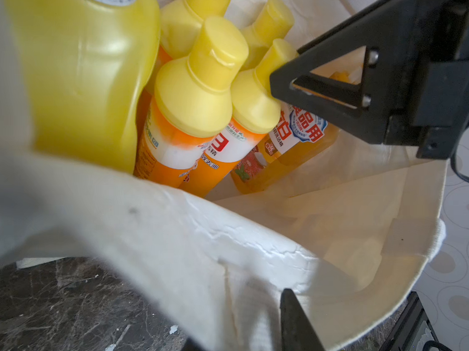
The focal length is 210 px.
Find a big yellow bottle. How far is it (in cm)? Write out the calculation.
Location: (190, 113)
Edge pixels: (154, 90), (232, 111)
Size in the image = sqrt((232 - 154)**2 + (111 - 90)**2) = 81 px
Physical size ~ 5.0 cm
Depth = focal length * physical size / size in the image = 210 * 5.0 / 81 = 13.0 cm
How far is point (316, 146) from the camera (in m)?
0.27
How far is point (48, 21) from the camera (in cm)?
8.3
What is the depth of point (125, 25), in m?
0.10
